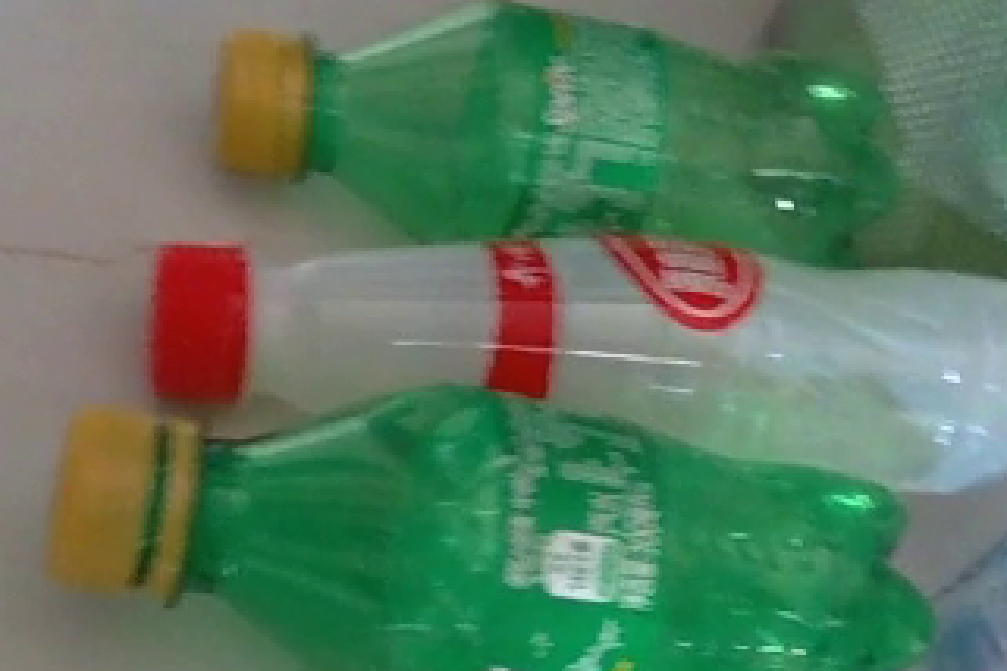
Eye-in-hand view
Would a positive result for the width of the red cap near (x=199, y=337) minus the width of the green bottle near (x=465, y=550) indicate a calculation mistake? yes
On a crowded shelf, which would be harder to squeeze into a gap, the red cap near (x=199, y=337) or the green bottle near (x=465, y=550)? the green bottle
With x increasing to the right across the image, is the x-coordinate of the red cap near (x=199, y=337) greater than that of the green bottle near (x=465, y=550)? no
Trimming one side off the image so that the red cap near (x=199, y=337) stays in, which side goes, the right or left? right
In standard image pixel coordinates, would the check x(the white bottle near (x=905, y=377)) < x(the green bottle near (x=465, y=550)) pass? no
